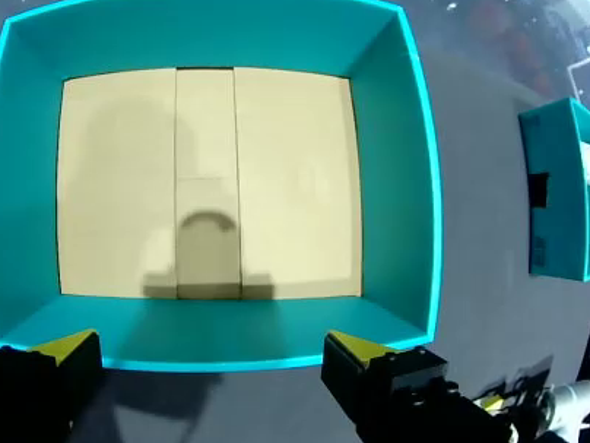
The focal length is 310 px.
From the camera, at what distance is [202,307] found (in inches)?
11.39

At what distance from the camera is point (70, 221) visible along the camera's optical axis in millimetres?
278

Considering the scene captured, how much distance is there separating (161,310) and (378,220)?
242mm

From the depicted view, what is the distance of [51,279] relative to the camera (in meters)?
0.256

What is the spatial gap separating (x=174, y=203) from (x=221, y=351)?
17.1 cm

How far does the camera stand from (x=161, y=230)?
0.999ft

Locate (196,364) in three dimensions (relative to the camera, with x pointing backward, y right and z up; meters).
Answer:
(-0.185, -0.062, -0.097)

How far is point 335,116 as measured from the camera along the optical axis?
0.355 m

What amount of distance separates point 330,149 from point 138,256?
247mm

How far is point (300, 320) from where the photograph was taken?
10.80 inches

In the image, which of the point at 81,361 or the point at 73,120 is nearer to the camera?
the point at 81,361

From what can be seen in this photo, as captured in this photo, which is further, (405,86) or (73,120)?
(73,120)

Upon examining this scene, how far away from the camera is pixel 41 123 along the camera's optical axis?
9.11 inches

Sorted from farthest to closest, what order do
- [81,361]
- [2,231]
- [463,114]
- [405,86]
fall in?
[463,114] → [405,86] → [2,231] → [81,361]

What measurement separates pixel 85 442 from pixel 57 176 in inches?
14.67

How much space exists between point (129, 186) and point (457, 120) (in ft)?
1.527

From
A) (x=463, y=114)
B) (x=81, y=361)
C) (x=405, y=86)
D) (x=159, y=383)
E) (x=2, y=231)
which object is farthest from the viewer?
(x=463, y=114)

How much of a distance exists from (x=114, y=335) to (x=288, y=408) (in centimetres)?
25.0

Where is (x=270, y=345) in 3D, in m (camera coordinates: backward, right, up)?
(-0.220, -0.015, -0.093)

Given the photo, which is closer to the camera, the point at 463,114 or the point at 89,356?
the point at 89,356

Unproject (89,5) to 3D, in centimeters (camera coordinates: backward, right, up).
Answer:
(-16.8, -15.7, 18.6)

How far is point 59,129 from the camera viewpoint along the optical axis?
271 millimetres

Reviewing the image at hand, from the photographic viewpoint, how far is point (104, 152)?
0.287 m
